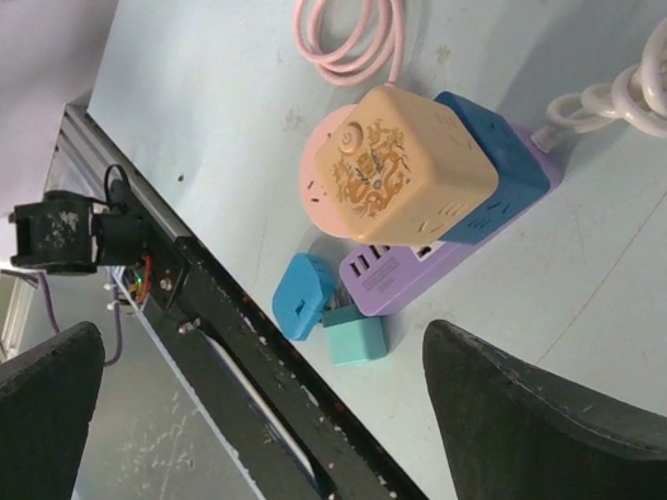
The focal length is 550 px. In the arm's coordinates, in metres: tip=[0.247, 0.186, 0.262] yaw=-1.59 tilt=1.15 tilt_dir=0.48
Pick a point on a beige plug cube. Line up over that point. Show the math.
Beige plug cube: pixel (406, 169)
Going straight down, the gripper lands at: (583, 304)
Gap right in the picture ≈ -0.018 m
Gap up in the picture ≈ 0.061 m
Picture right, in the arm's axes = (cos(yaw), sin(yaw)) = (cos(-1.59), sin(-1.59)) = (-0.019, -1.000)
Picture up, in the arm's axes = (-sin(yaw), cos(yaw)) = (1.000, -0.019)
Move = gap right × picture right + gap up × picture up = -0.018 × (-0.019, -1.000) + 0.061 × (1.000, -0.019) = (0.061, 0.017) m
New position = tip + move = (0.247, 0.186) + (0.061, 0.017) = (0.308, 0.203) m
Length of the move = √(0.061² + 0.017²) = 0.063 m
Already lined up (within 0.02 m)? 0.063 ≥ 0.02, so no
